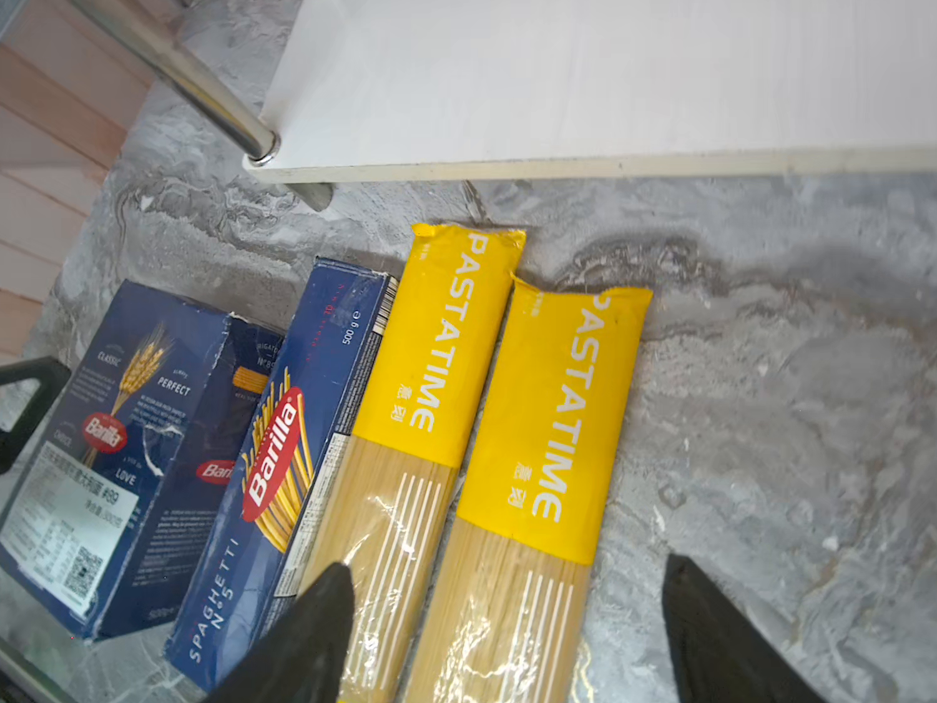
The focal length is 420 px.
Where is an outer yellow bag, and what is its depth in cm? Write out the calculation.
Position in the image: (495, 655)
Opposite edges: (464, 491), (599, 528)
Size in the image = sqrt((599 - 464)**2 + (528 - 491)**2) = 140 px
Actual size ~ 7.8 cm
Distance = focal length * actual size / size in the image = 420 * 7.8 / 140 = 23.4 cm
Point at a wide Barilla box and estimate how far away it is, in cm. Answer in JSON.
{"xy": [100, 535], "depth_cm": 25.4}
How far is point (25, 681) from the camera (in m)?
0.331
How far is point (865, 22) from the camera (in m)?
0.207
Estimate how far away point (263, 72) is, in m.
0.475
